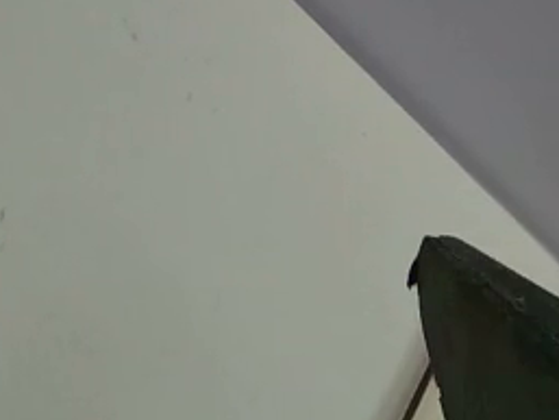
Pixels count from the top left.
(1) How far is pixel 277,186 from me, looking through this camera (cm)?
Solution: 57.1
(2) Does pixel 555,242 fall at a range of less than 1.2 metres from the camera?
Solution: yes
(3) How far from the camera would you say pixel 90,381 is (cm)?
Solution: 45.9
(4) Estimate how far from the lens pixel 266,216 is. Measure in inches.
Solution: 22.0
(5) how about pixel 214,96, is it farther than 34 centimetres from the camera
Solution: yes
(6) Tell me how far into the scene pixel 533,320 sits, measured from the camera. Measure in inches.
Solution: 4.1
